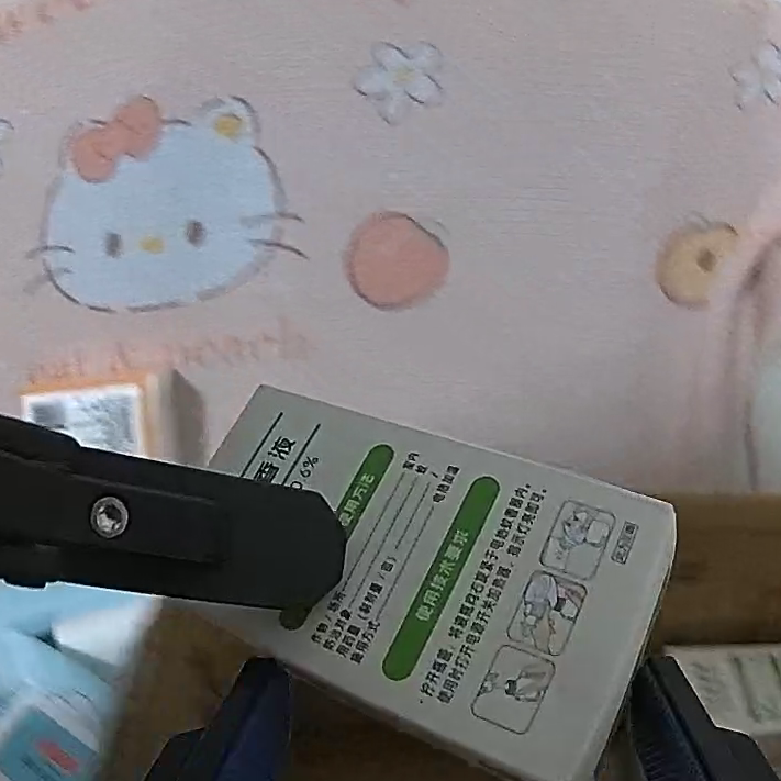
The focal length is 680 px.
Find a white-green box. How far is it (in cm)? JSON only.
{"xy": [490, 617], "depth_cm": 11.2}
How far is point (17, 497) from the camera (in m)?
0.075
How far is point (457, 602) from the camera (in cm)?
11.4
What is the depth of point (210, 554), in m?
0.097
